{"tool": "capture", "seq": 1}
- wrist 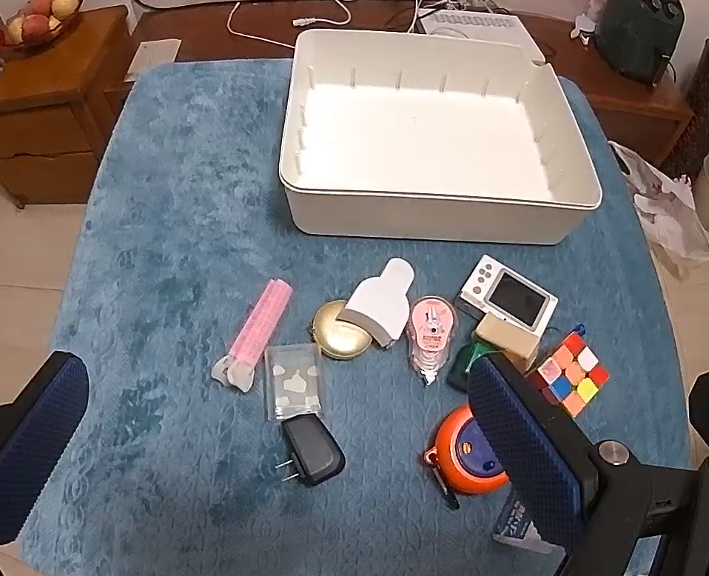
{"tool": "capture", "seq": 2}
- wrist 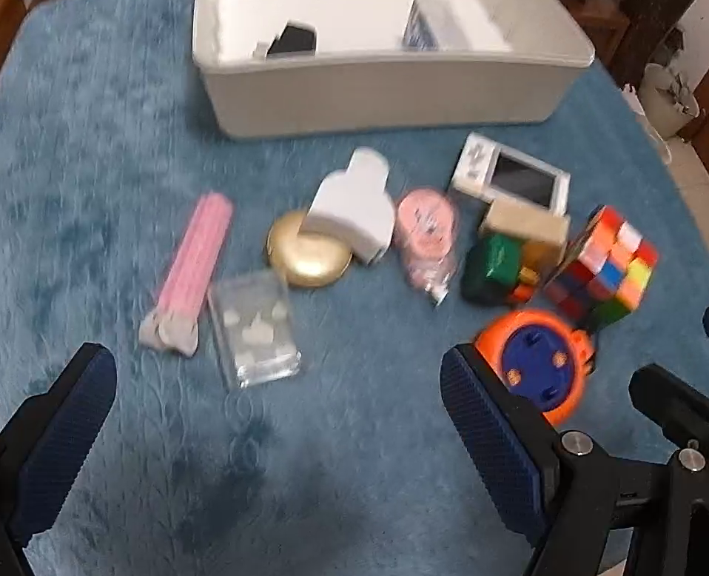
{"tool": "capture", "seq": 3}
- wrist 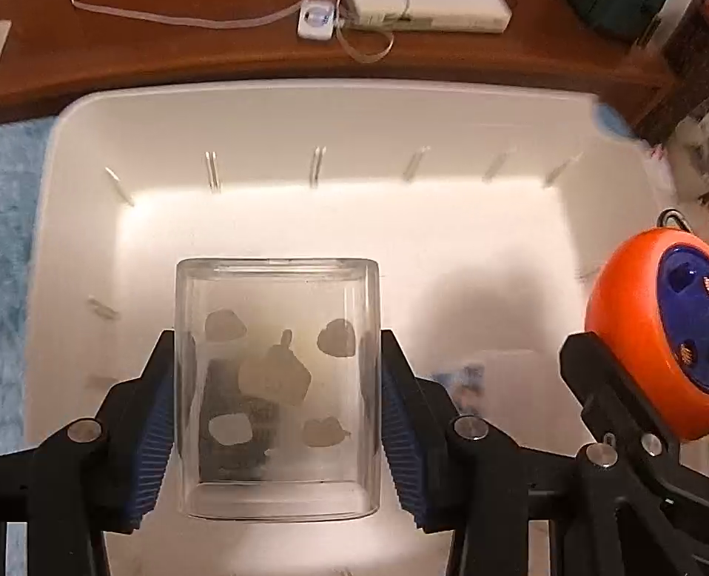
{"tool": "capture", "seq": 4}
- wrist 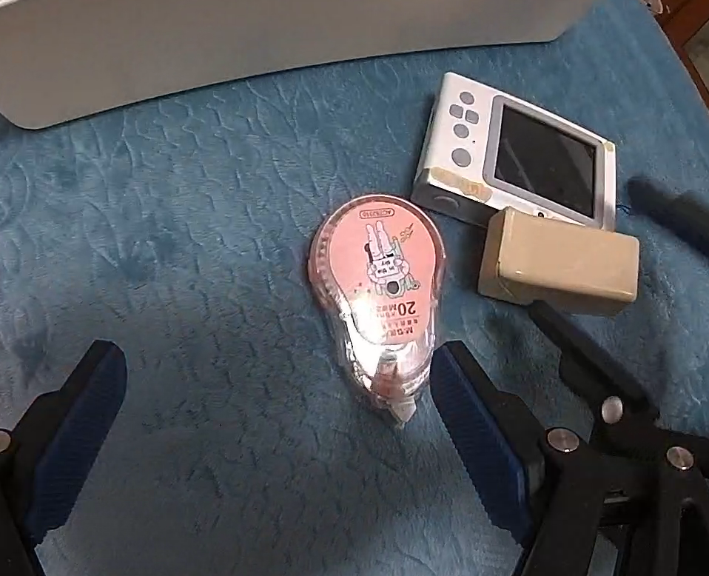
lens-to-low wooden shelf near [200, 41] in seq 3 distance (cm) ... 63
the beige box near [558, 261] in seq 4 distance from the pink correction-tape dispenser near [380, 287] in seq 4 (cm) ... 6
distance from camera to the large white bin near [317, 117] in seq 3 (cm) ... 21
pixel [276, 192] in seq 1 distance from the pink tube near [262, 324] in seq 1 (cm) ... 16
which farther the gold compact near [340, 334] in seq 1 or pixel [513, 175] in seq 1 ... pixel [513, 175] in seq 1
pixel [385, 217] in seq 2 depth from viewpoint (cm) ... 28
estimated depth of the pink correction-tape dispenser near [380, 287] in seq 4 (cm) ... 15
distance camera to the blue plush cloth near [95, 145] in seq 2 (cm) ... 31
